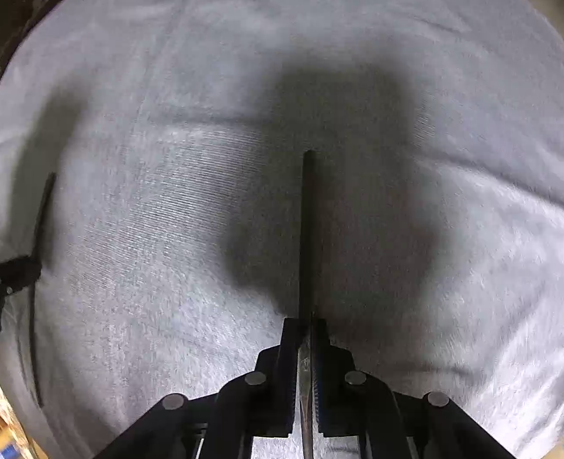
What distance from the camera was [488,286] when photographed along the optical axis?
0.393 ft

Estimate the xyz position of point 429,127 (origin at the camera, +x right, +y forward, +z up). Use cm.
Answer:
(8.2, 12.8, 6.1)

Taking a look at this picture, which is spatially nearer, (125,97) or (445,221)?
(445,221)

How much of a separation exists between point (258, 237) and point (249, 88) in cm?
8.8

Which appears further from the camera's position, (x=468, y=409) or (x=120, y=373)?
(x=120, y=373)

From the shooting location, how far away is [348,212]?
0.432 feet

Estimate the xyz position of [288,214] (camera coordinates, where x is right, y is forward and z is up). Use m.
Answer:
(0.003, 0.135, 0.008)

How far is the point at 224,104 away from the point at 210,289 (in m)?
0.105

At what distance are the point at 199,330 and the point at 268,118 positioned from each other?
0.407ft

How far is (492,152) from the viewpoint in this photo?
0.122 metres

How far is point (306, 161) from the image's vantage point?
135 mm

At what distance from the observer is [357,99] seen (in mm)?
133

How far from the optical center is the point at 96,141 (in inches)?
6.03

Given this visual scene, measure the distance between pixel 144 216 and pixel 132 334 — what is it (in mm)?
77

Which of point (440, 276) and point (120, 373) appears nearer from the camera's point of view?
point (440, 276)

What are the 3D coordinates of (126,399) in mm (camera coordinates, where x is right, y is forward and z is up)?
(-121, 146, -123)

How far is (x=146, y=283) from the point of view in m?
0.144

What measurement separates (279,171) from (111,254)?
0.119m

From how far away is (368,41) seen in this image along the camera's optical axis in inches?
5.26

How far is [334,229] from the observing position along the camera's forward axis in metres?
0.132

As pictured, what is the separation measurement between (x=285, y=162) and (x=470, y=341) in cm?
15.0
